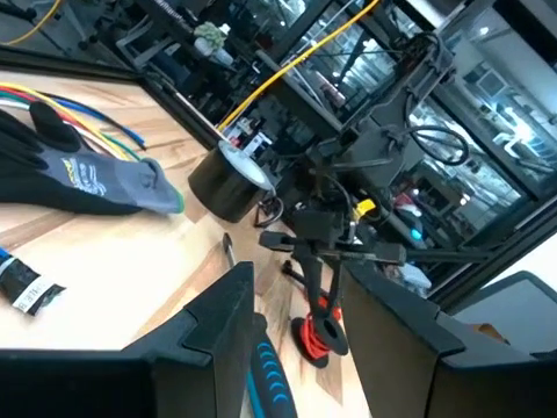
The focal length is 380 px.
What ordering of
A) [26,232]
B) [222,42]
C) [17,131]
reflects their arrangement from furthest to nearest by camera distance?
[222,42] → [17,131] → [26,232]

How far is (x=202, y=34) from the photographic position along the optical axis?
76.74 inches

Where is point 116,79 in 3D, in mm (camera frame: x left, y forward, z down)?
(286, 644, -228)

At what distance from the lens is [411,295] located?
8.0 centimetres

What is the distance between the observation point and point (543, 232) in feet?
2.260

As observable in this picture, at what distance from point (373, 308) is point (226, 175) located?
1.523 feet

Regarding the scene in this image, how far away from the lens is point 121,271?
0.319m

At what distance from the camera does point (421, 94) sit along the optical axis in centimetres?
55.9

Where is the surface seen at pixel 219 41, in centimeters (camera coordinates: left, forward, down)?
(31.8, 200.0, -90.0)

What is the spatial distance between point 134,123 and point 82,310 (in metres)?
0.380

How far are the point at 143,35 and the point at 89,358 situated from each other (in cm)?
333.0

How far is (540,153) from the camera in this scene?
12.007 feet

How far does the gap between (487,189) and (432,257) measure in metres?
3.612

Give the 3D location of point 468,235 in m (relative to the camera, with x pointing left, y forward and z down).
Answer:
(-1.939, 3.970, 0.269)

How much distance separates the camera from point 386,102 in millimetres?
538

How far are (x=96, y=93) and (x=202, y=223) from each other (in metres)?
0.262

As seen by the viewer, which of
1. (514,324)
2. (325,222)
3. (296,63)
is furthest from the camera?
(514,324)

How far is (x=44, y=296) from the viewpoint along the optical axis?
227 millimetres

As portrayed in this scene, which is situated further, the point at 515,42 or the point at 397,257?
the point at 515,42

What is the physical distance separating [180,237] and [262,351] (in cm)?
16.7

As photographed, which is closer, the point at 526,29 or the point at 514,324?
the point at 514,324

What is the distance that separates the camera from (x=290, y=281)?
575 mm

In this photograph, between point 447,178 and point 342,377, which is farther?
point 447,178
